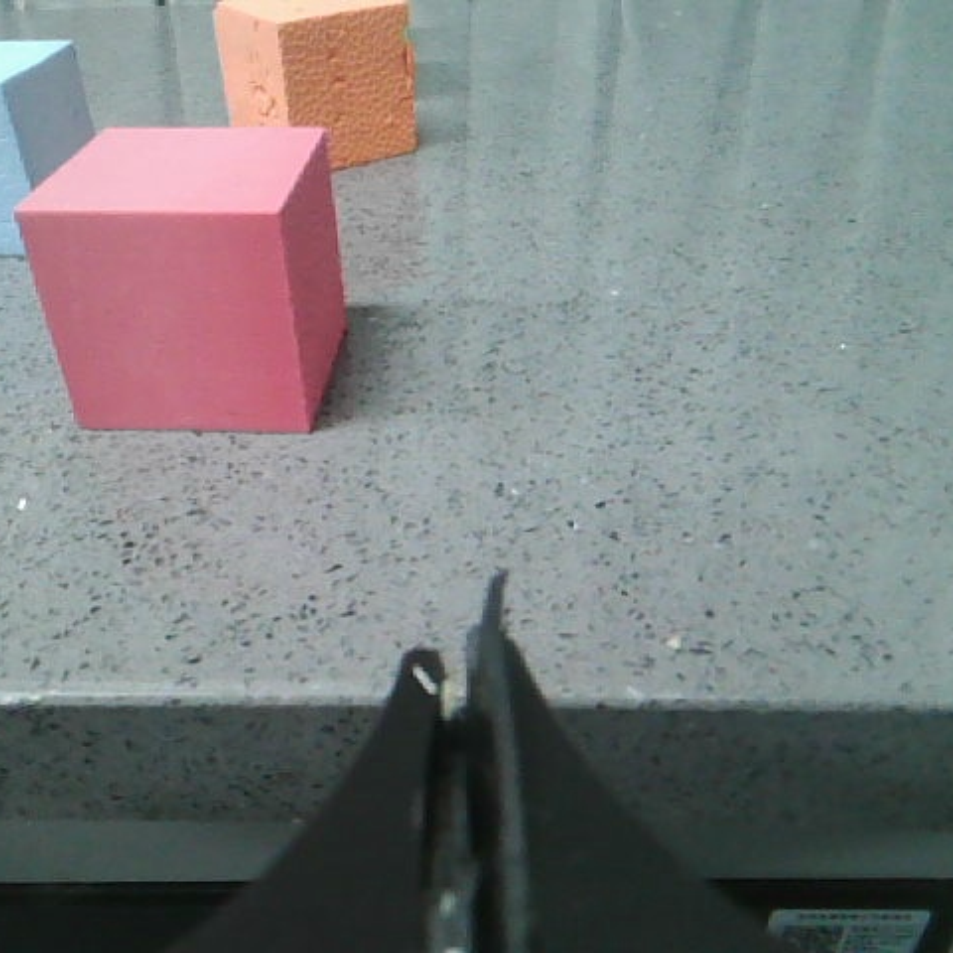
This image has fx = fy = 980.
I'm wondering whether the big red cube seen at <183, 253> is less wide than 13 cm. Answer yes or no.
Yes.
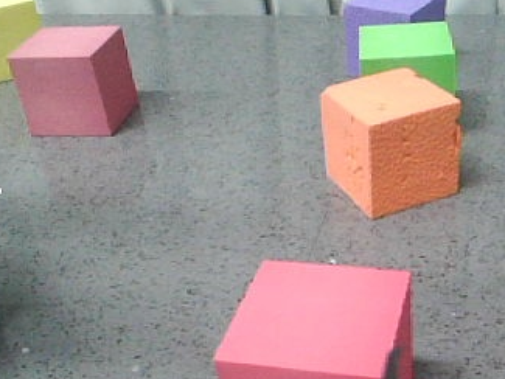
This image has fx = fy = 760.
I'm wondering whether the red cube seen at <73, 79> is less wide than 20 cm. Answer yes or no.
Yes.
